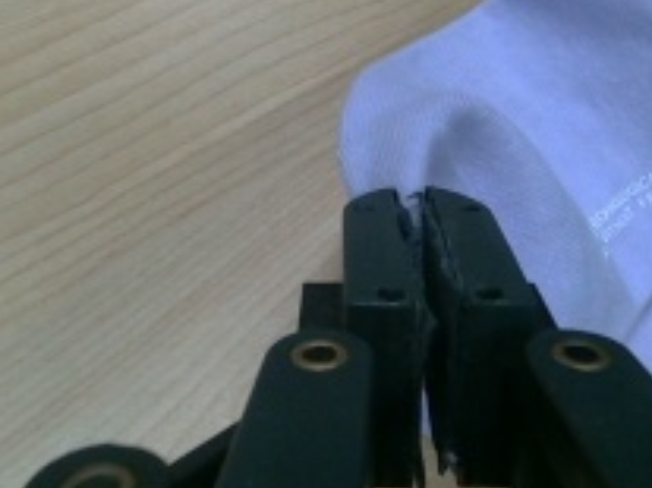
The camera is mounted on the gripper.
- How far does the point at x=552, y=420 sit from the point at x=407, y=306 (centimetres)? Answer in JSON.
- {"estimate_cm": 2.0}
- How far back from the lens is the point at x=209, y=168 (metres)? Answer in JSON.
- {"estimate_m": 0.194}
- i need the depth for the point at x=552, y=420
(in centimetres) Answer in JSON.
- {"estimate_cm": 6.5}
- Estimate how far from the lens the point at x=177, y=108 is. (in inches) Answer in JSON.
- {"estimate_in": 8.0}
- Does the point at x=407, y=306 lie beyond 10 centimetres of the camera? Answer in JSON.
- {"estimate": false}
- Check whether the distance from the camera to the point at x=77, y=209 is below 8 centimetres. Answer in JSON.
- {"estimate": false}
